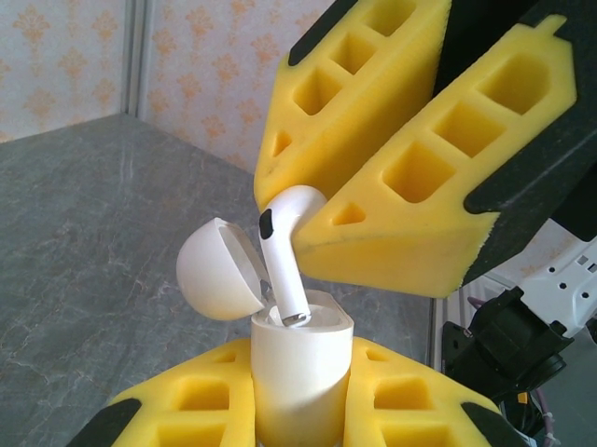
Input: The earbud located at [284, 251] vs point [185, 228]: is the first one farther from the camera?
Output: No
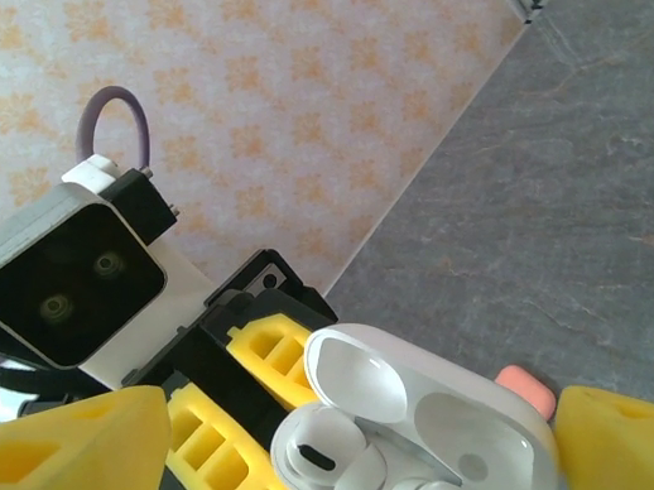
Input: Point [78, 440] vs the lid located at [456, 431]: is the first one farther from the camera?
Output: No
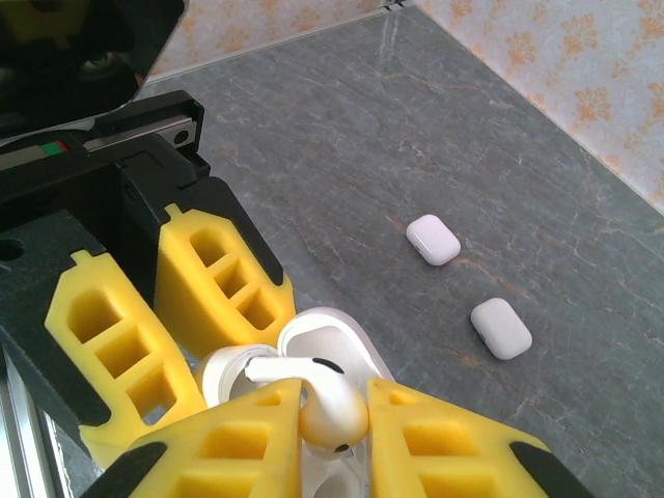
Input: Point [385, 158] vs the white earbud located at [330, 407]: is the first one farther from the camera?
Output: Yes
